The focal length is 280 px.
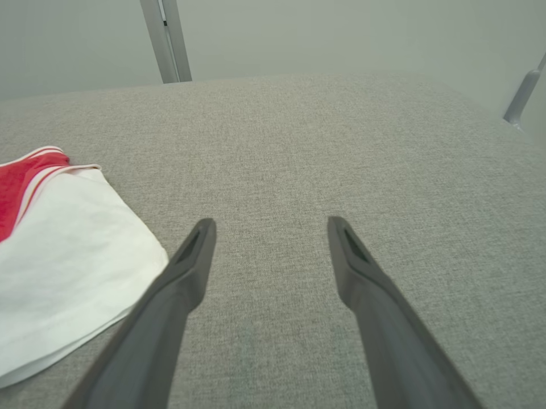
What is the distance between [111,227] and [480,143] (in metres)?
0.323

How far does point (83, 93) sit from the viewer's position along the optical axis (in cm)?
37.4

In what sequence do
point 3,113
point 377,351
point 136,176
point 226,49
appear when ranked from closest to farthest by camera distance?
point 377,351 < point 136,176 < point 3,113 < point 226,49

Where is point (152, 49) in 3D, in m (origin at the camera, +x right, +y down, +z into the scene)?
(-0.288, -0.371, 0.648)

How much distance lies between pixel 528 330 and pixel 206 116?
30.1cm

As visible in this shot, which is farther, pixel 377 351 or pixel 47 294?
pixel 47 294

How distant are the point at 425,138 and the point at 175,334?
281 mm

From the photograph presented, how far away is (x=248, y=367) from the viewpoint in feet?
0.447

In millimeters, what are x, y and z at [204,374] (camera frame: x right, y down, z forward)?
(-33, 82, 134)

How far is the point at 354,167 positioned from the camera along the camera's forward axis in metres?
0.235

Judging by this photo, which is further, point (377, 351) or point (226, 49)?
point (226, 49)

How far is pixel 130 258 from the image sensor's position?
163 mm

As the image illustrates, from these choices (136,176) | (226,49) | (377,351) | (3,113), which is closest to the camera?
(377,351)

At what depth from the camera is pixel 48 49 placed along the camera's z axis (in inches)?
24.05

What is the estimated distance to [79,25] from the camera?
23.31 inches

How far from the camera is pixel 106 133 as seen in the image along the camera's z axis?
10.67 inches

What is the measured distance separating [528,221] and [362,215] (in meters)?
0.119

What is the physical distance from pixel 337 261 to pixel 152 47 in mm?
747

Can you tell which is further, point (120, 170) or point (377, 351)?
point (120, 170)

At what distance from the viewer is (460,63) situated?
773 mm

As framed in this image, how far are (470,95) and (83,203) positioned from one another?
102.8 centimetres

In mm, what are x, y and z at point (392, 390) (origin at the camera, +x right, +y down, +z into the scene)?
(26, 41, 61)

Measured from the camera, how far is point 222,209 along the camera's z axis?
0.200 m
